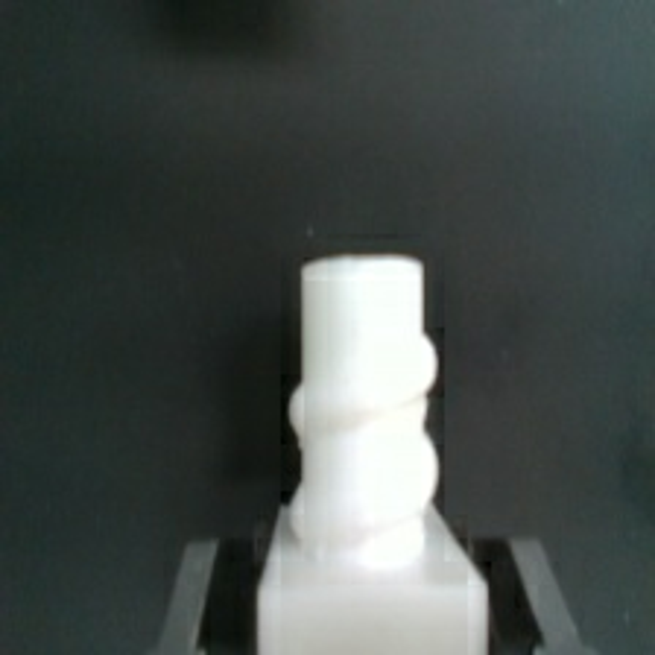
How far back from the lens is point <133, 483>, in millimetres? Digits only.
93
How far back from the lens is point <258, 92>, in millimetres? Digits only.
90
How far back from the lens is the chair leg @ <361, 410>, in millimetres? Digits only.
62
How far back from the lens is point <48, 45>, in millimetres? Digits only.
84
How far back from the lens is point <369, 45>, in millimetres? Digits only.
92
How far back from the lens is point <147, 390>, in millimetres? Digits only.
92
